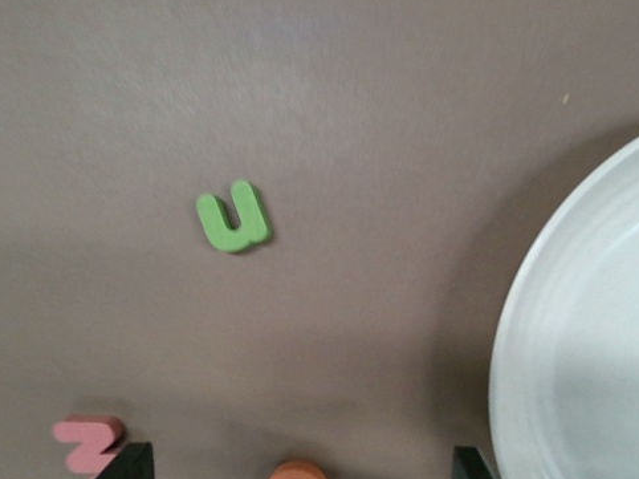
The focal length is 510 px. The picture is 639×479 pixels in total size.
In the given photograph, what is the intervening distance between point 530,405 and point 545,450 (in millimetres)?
19

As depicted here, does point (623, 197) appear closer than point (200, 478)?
Yes

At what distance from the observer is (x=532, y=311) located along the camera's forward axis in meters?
0.174

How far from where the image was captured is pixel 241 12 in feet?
0.676

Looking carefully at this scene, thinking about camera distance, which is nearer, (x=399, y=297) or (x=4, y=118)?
(x=399, y=297)

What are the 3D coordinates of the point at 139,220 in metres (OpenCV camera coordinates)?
(-0.073, -0.007, 0.212)

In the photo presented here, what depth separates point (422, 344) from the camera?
0.197 metres

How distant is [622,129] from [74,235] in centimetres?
21.9

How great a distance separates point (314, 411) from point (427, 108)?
127 millimetres

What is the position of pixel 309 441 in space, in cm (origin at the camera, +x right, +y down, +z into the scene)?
(-0.4, 8.2, 20.3)

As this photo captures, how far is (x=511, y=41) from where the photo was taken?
193mm

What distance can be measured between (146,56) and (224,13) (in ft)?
0.116

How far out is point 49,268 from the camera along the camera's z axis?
0.217 metres

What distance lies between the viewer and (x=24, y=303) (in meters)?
0.218

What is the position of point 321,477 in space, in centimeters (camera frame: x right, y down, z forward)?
(0.1, 9.5, 20.0)

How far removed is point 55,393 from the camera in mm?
217

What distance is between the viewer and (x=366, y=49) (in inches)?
7.87

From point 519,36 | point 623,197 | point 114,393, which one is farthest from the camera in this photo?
point 114,393

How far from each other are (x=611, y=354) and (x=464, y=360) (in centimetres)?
5.3

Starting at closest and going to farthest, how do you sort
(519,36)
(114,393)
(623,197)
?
1. (623,197)
2. (519,36)
3. (114,393)

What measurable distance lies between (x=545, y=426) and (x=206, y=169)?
16.3 centimetres

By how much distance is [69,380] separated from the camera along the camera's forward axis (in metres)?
0.216
